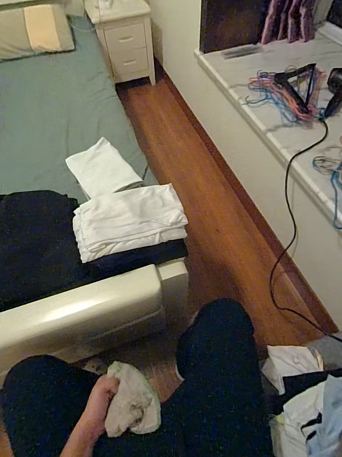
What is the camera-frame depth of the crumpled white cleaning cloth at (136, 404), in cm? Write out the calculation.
Edges: (119, 361), (119, 436)
True size across the view ≈ 15.1 cm
Size in pixels = 436 − 361 = 75 px
Focal length ≈ 250 px
Depth = focal length × true size ÷ size in pixels = 250 × 15.1 ÷ 75 = 50.3 cm
